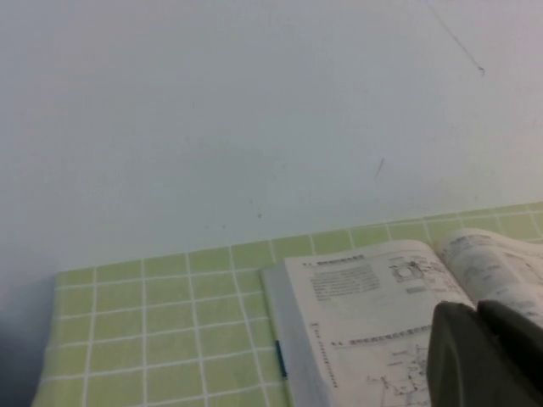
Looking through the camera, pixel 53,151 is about 501 mm away.
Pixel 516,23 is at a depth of 559 mm.
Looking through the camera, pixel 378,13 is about 510 mm away.
